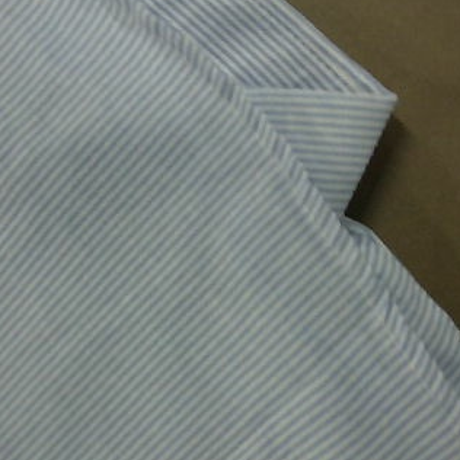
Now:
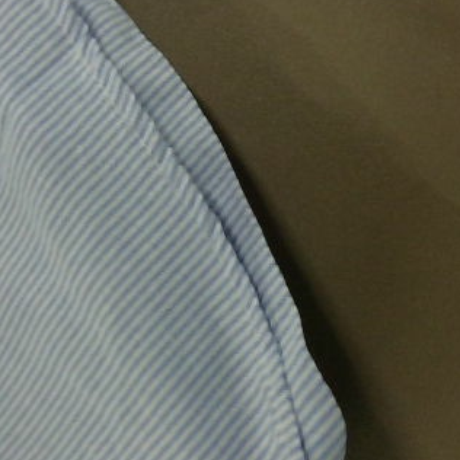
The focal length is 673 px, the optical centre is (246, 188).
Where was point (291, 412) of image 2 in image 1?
out of view
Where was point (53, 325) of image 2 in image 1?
out of view
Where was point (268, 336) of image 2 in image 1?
out of view
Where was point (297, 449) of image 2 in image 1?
out of view
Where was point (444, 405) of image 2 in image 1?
out of view
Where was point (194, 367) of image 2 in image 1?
out of view
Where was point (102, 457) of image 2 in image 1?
out of view
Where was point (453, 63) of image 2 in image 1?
out of view
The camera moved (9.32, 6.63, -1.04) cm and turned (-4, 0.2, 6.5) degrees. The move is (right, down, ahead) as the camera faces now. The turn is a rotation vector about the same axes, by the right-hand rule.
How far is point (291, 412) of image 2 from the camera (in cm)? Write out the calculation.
Match in image 1: out of view, so can't triangulate
Depth by eye ~ 15.6 cm
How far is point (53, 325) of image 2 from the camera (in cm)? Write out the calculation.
Match in image 1: out of view, so can't triangulate
Depth by eye ~ 18.6 cm
